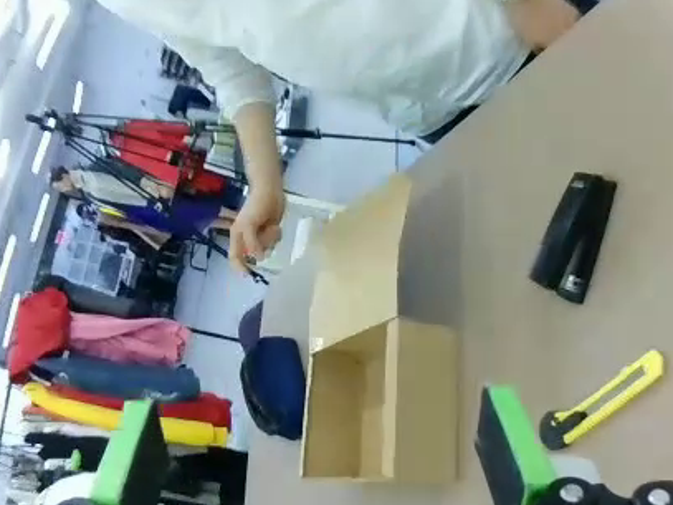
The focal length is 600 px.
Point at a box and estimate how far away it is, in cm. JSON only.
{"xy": [410, 429], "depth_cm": 63.2}
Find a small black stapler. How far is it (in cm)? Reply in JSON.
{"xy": [571, 242], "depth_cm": 50.4}
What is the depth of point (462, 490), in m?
0.600
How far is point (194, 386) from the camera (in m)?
2.178
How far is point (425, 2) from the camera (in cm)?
70.8
